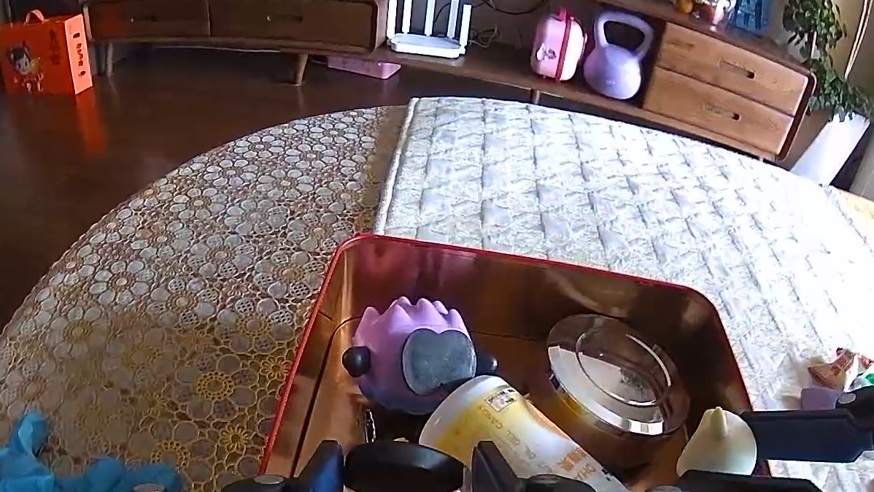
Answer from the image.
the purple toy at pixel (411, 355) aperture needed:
51 millimetres
